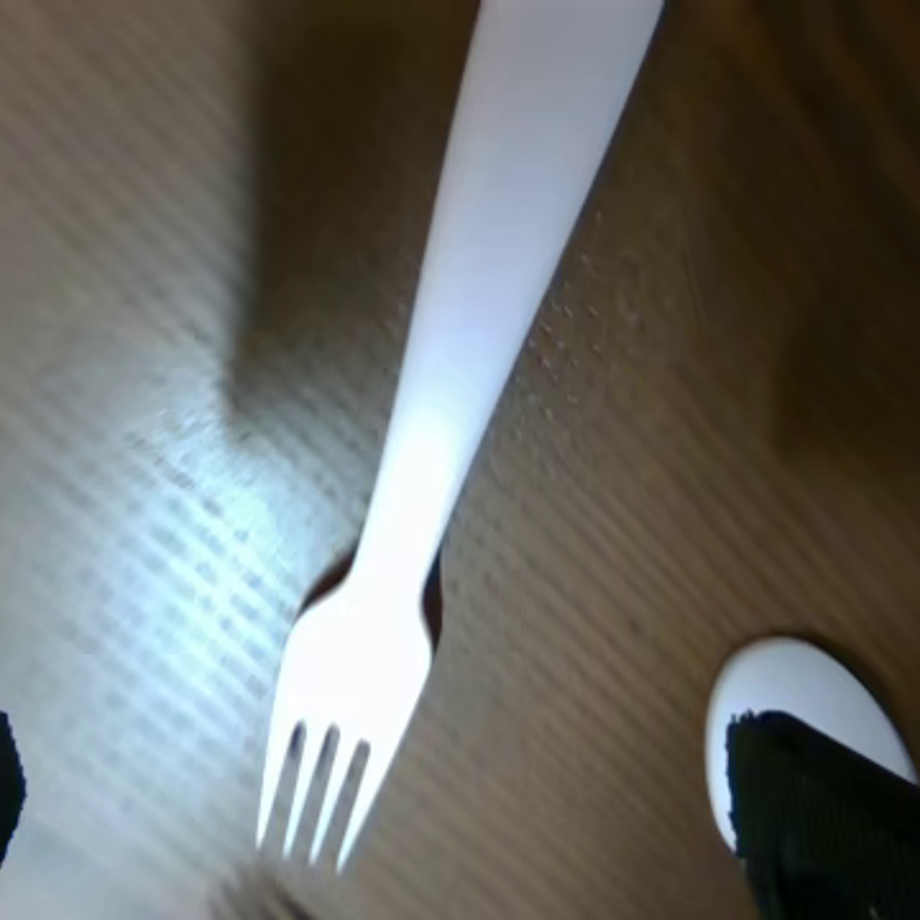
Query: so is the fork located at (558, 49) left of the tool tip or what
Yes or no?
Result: no
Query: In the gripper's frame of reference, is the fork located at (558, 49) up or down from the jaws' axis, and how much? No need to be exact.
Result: 3 inches up
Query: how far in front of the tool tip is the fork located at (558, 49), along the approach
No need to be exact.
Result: 2 inches
